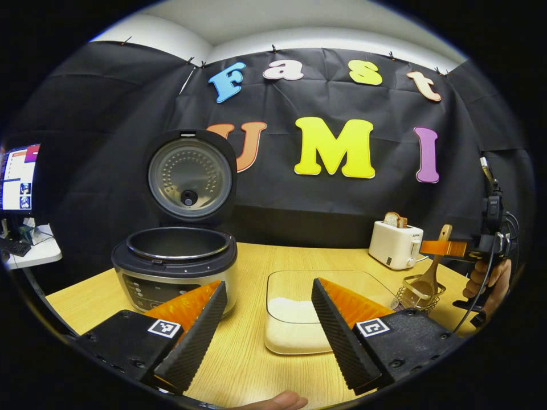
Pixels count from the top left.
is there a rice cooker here yes
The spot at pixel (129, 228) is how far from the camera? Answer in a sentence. I'd estimate 26.6 inches.
